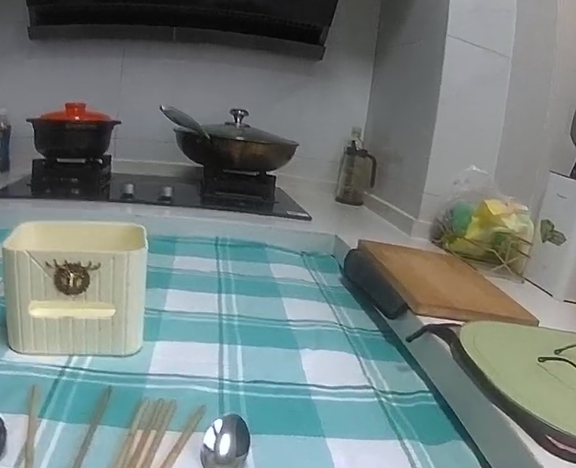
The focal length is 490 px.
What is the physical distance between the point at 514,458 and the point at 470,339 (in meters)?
0.175

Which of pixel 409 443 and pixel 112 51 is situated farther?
pixel 112 51

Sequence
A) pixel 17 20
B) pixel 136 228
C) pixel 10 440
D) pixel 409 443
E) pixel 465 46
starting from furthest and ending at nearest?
pixel 17 20 > pixel 465 46 > pixel 136 228 > pixel 409 443 > pixel 10 440

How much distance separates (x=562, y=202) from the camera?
0.875 m

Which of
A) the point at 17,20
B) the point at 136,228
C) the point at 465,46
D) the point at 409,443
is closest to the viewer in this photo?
the point at 409,443

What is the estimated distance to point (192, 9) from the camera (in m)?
1.228

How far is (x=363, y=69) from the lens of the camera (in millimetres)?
1482

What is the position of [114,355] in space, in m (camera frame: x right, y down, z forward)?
(-0.189, 0.130, 0.493)

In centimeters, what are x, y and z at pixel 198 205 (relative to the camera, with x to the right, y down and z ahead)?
(-19.0, -6.4, 104.0)

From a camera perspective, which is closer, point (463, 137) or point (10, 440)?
point (10, 440)

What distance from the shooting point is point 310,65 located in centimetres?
145.3

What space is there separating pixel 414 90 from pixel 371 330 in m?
0.733

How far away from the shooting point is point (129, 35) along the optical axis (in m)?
1.292

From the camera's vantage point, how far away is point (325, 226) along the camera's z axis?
41.47 inches

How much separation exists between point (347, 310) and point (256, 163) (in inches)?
19.99

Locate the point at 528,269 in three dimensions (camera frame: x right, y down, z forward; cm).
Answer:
(50.8, 4.9, 93.4)

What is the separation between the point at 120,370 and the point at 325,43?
116.1 cm

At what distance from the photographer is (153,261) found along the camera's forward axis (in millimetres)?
812

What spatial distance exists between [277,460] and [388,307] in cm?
34.4

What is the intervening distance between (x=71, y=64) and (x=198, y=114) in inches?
16.75

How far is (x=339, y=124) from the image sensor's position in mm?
1510

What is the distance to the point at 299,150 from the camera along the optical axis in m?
1.512
